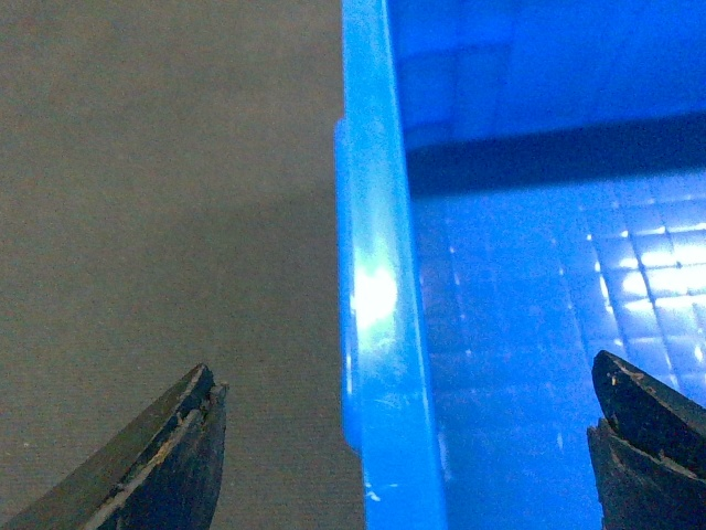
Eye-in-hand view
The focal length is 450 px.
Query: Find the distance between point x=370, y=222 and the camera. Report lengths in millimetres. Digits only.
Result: 115
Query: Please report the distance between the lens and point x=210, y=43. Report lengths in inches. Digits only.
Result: 15.8
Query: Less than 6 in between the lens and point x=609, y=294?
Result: No.
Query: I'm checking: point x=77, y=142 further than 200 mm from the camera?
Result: Yes.
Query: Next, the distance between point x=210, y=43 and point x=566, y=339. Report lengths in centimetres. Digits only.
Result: 38.5
